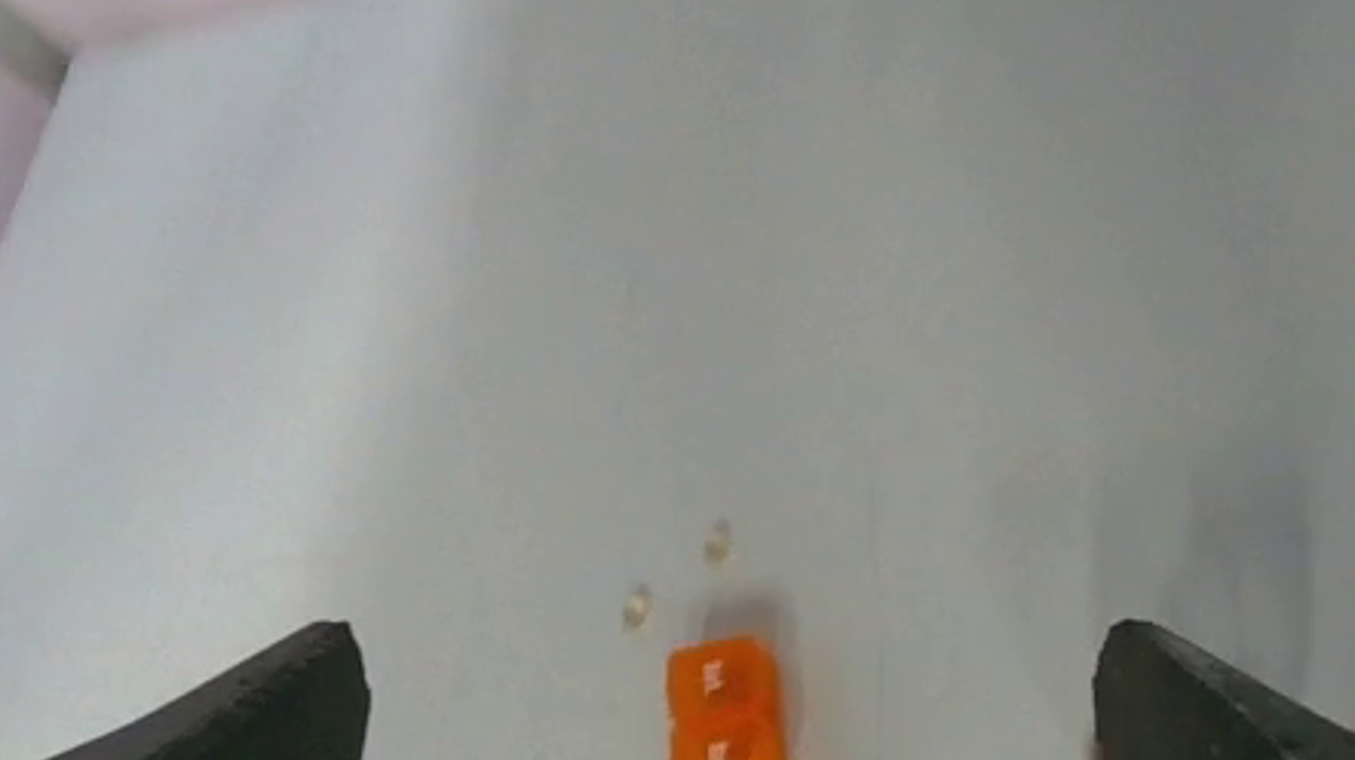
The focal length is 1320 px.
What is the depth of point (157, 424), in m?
0.74
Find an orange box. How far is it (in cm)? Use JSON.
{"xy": [728, 715], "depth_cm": 49.4}
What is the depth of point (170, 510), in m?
0.71
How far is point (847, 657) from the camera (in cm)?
50.9
